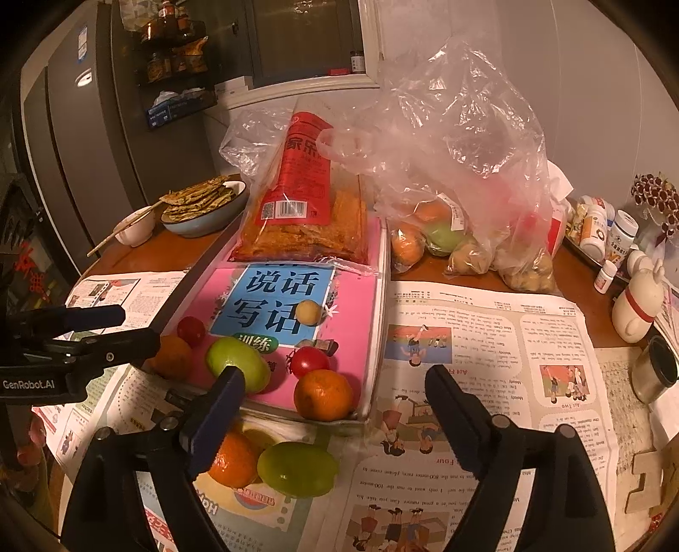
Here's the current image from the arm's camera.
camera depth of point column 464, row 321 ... 9.3 inches
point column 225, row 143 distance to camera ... 16.0 inches
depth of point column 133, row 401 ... 7.5 inches
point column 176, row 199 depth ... 15.7 inches
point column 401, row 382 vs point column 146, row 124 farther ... point column 146, row 124
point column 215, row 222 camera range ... 16.1 inches
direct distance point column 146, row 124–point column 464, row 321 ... 47.0 inches
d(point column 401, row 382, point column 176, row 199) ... 18.9 inches
